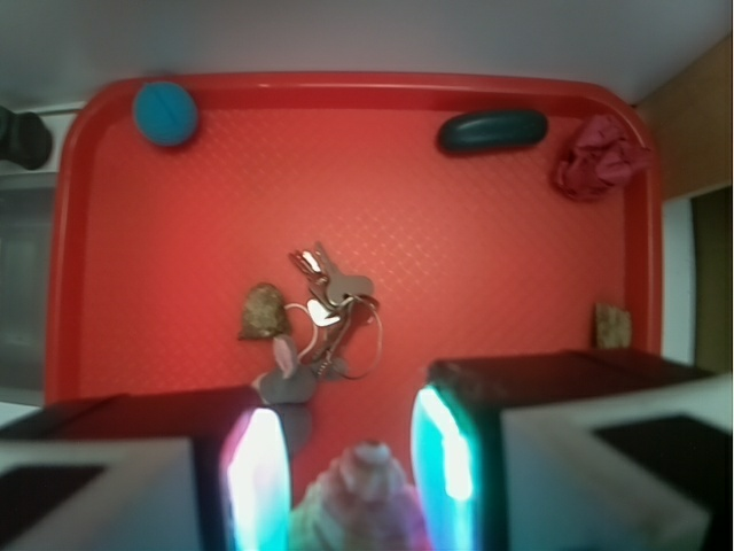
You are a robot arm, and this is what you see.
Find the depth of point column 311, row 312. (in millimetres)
From where the picture was taken, point column 311, row 312 is about 247 mm away.

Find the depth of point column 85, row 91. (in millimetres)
From where the picture was taken, point column 85, row 91 is about 261 mm away.

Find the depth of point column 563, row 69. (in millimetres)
From where the picture was taken, point column 563, row 69 is about 230 mm away.

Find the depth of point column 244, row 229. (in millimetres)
From where the picture was taken, point column 244, row 229 is about 256 mm away.

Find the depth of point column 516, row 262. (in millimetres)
From where the picture was taken, point column 516, row 262 is about 248 mm away.

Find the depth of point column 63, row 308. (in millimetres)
From where the picture was taken, point column 63, row 308 is about 249 mm away.

